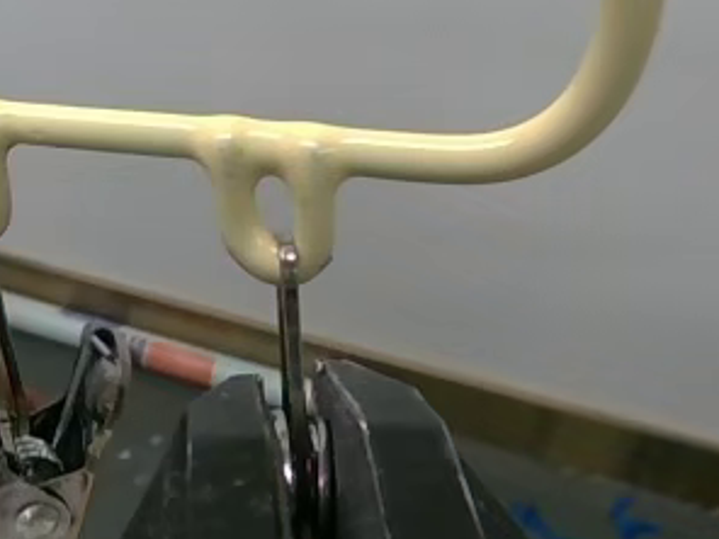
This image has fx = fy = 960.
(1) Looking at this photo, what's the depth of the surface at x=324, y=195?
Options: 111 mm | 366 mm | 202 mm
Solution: 111 mm
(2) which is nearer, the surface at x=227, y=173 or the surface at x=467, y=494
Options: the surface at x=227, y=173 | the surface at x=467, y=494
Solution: the surface at x=467, y=494
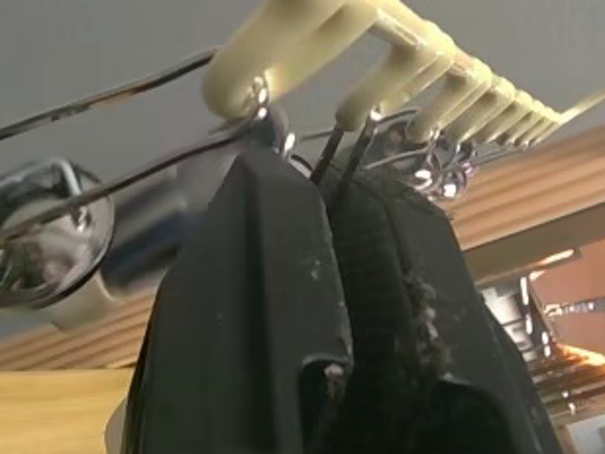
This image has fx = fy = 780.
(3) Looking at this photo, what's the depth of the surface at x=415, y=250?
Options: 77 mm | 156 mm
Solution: 77 mm
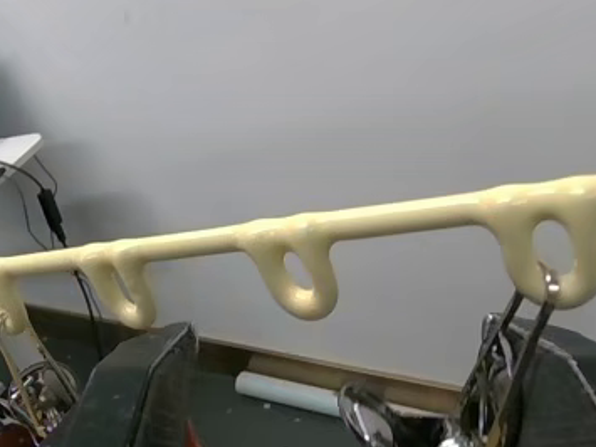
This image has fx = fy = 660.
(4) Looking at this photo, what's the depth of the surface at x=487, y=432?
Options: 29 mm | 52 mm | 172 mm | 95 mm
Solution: 95 mm
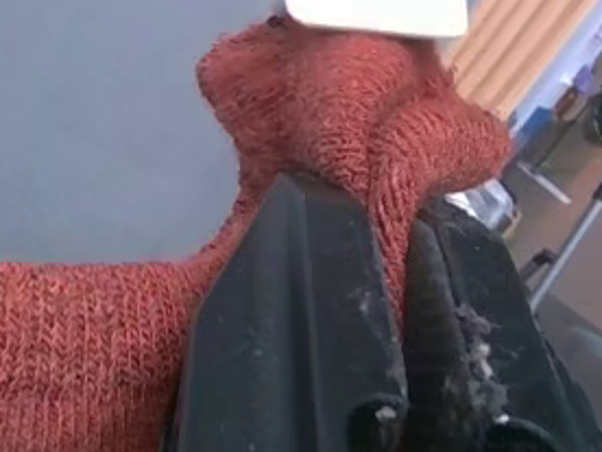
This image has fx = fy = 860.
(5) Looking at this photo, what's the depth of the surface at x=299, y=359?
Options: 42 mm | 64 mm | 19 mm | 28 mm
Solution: 64 mm
